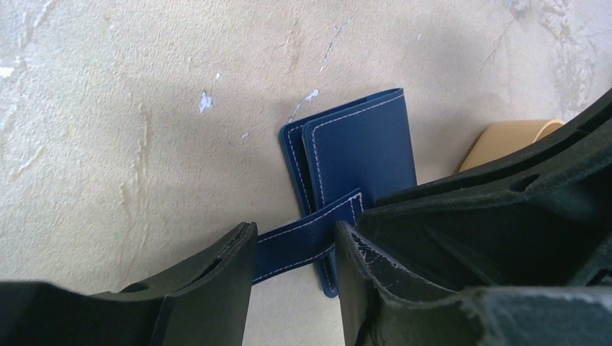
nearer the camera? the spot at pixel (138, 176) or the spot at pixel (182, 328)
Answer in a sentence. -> The spot at pixel (182, 328) is in front.
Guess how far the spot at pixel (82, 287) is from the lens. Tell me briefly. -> Maybe 12 centimetres.
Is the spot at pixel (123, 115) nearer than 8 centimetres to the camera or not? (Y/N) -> N
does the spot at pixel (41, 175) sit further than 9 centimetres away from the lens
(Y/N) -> Y
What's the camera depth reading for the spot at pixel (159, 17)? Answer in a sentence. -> The depth is 12 centimetres.
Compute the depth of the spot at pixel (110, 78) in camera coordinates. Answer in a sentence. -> It's about 11 centimetres away.
